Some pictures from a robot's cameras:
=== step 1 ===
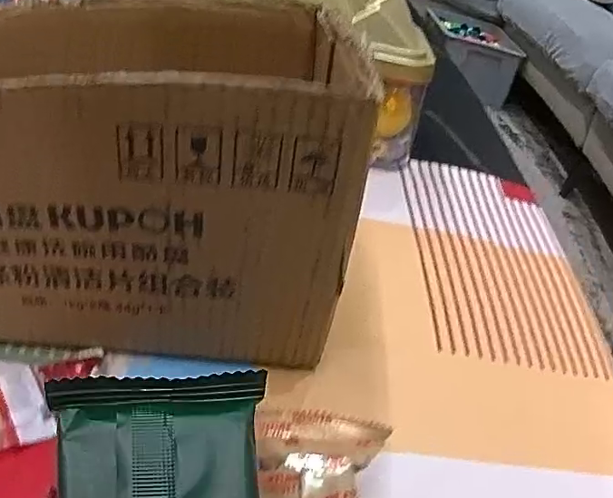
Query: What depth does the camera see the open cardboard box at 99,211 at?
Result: About 8 inches from the camera.
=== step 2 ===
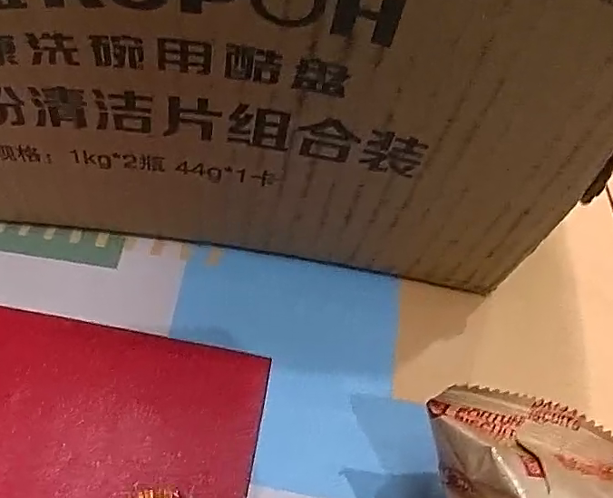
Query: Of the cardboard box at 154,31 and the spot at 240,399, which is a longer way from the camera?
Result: The spot at 240,399, I'd say.
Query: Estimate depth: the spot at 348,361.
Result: The camera is 6 inches from the spot at 348,361.
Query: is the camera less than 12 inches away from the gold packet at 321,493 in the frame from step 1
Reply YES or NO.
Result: YES
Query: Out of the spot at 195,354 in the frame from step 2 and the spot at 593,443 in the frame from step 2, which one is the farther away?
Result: The spot at 195,354 in the frame from step 2 sits farther back.
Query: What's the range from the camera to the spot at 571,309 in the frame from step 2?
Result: 7 inches from the camera.
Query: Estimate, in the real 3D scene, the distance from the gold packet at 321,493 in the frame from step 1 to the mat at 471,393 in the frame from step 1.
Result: That's roughly 5 inches.
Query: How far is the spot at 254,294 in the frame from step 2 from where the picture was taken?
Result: 6 inches.
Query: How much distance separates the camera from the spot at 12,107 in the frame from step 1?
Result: The depth is 7 inches.
